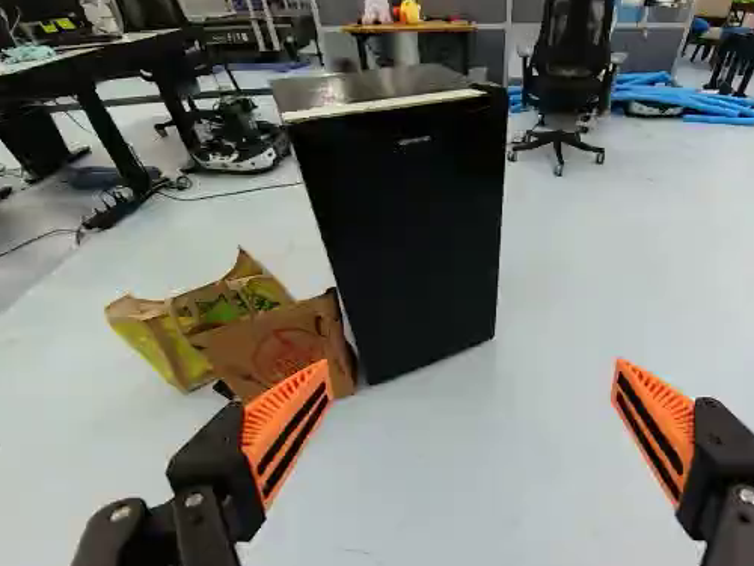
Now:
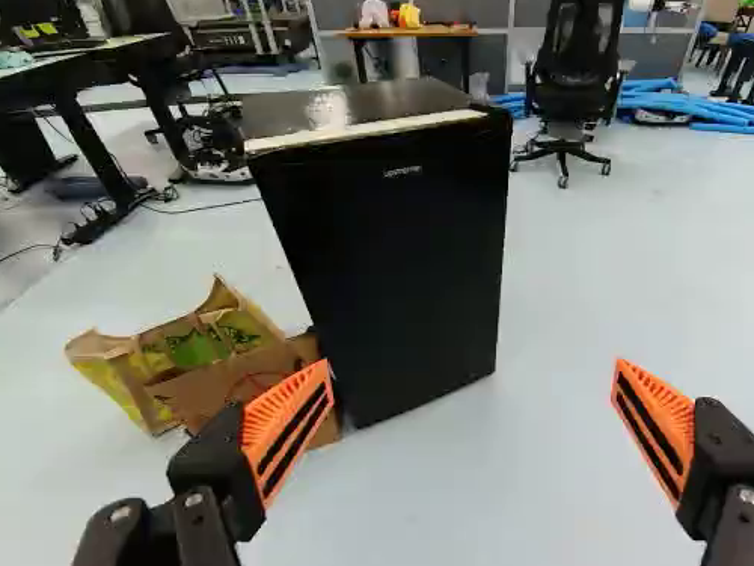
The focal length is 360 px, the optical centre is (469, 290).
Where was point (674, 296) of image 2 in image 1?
[662, 272]
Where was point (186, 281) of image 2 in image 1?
[207, 259]
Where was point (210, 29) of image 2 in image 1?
[214, 26]
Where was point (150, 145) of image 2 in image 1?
[160, 138]
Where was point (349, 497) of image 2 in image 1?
[364, 440]
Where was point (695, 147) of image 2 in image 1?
[689, 137]
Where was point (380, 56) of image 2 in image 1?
[382, 51]
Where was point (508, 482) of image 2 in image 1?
[507, 427]
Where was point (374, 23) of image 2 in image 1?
[377, 19]
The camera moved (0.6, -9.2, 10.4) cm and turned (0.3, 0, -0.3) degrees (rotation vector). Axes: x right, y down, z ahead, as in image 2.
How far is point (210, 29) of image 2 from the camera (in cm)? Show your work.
Match in image 1: (214, 26)
Lens distortion: too large to triangulate
Estimated depth ≈ 430.7 cm
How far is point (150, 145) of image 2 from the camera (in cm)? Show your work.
Match in image 1: (160, 138)
Lens distortion: too large to triangulate
Estimated depth ≈ 281.0 cm
